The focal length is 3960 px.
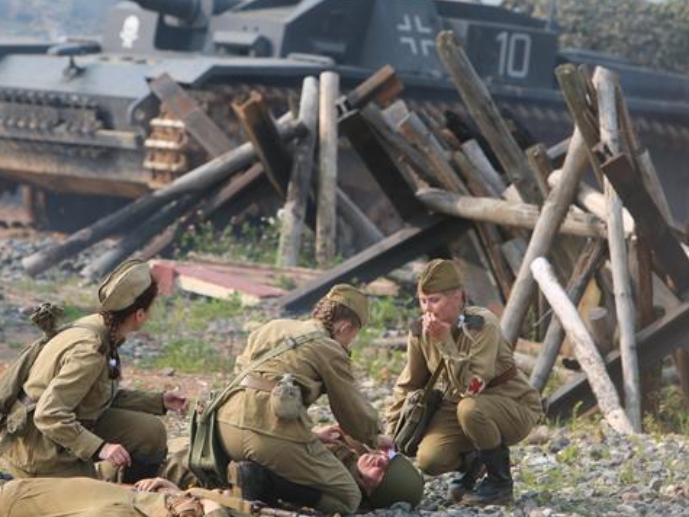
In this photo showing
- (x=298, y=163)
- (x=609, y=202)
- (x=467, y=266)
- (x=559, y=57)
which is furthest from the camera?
(x=559, y=57)

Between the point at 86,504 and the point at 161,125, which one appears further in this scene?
the point at 161,125

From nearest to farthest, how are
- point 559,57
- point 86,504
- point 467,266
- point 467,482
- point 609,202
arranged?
1. point 86,504
2. point 467,482
3. point 609,202
4. point 467,266
5. point 559,57

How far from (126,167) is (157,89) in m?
1.04

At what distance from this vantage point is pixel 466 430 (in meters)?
14.7

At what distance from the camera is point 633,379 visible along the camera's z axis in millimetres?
17719

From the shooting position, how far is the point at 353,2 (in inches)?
1430

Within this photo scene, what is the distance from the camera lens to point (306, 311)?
2383cm

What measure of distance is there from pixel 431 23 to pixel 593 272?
17.9m

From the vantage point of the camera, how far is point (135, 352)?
2244 centimetres

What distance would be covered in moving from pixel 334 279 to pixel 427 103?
12.3 meters

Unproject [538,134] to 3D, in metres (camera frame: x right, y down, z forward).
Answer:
(1.86, -1.19, 37.90)

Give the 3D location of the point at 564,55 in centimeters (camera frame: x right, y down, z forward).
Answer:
(219, -201, 3931)

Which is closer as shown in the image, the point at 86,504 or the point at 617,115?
the point at 86,504

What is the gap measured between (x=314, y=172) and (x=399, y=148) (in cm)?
563

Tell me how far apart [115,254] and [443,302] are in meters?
14.4

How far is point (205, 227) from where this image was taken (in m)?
29.9

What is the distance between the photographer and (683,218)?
130 ft

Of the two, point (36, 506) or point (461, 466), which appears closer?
point (36, 506)

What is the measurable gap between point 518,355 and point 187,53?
675 inches

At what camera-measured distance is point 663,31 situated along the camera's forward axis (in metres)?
41.7

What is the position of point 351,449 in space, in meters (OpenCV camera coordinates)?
(0.03, 0.69, 14.40)

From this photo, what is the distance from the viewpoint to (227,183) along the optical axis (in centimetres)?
3000
